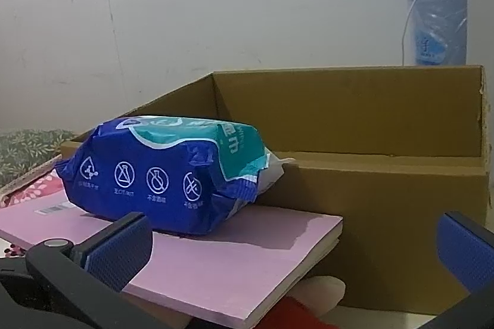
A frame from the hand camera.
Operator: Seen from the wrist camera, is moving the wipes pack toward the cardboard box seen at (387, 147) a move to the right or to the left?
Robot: Right
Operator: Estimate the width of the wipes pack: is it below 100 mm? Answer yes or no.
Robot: Yes
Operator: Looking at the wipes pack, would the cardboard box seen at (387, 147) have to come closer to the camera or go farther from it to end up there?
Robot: Closer
